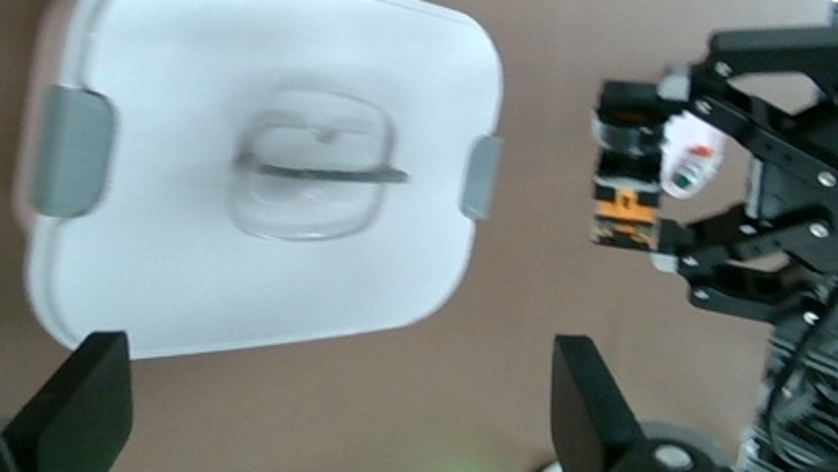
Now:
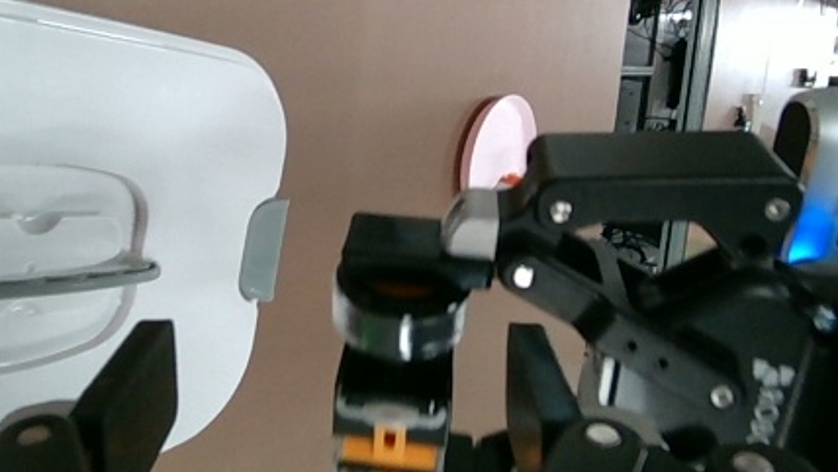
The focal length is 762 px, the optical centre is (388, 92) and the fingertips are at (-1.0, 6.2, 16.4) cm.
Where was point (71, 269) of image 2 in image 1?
[345, 169]
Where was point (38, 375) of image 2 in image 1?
[319, 247]
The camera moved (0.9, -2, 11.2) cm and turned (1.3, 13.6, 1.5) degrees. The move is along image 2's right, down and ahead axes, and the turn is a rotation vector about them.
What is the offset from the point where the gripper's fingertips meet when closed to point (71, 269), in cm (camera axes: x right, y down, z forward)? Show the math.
Same point in image 1: (345, 169)
Lens distortion: small
With the camera's turn undone = (345, 169) rotated by (-1.3, -13.6, -1.5) degrees = (160, 194)
Parallax in x = 160 - 71 = 89 px
Pixels from centre = 160 - 388 = -228 px
Depth = (focal length * move right - pixels from centre * move ahead) / parallax = (762 * 0.9 - (-228) * 11.2) / 89 = (685.8 - (-2553.6)) / 89 = 3239.4 / 89 = 36.4 cm
Right of the camera = (x - centre x) * depth / focal length = (71 - 388) * 36.4 / 762 = -15.1 cm
Down from the camera = (y - centre y) * depth / focal length = (269 - 92) * 36.4 / 762 = 8.5 cm
Offset = (right, down, depth) - fingertips = (-15.1, 8.5, 36.4) - (-1.0, 6.2, 16.4) = (-14.1, 2.3, 20.0) cm
Between the fingers? no
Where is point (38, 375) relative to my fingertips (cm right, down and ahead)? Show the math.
Same point in image 1: (319, 247)
Lens distortion: small
With the camera's turn undone = (319, 247) rotated by (-1.3, -13.6, -1.5) degrees = (133, 278)
Parallax in y = 278 - 375 = -97 px
Pixels from centre = 278 - 92 = 186 px
Depth = (focal length * move down - pixels from centre * move ahead) / parallax = (762 * (-2) - 186 * 11.2) / (-97) = (-1524 - 2083.2) / (-97) = -3607.2 / (-97) = 37.2 cm
Right of the camera: about -17.2 cm
Down from the camera: about 13.9 cm
Offset = (right, down, depth) - fingertips = (-17.2, 13.9, 37.2) - (-1.0, 6.2, 16.4) = (-16.2, 7.7, 20.8) cm
Between the fingers? no
